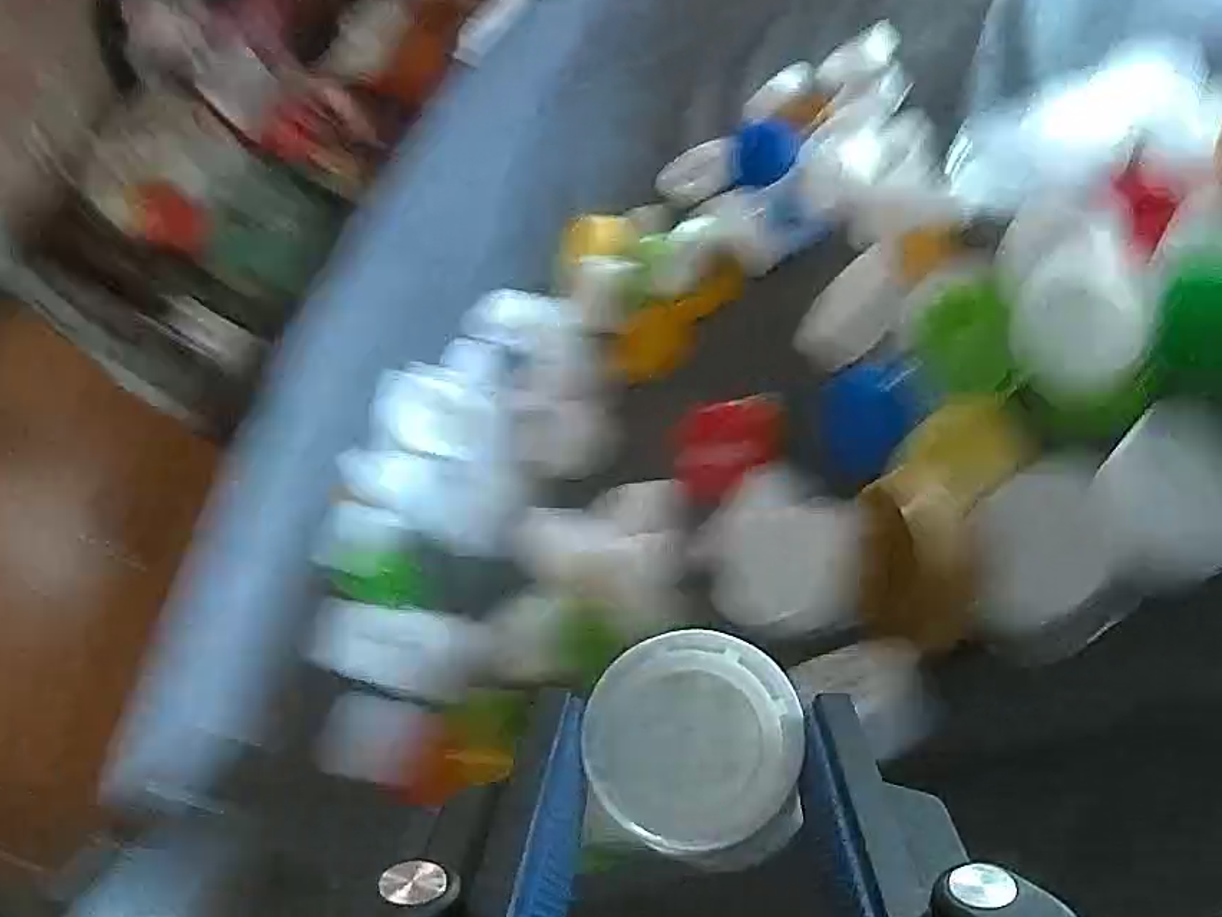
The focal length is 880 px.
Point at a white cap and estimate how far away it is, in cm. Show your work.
Position in the image: (693, 723)
Endpoints: (693, 630), (693, 857)
Size in the image = 857 - 630 = 227 px
Actual size ≈ 3.1 cm
Depth = focal length · actual size / size in the image = 880 · 3.1 / 227 = 12.0 cm
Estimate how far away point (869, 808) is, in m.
0.09
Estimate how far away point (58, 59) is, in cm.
125.7
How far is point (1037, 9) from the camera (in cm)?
27.4
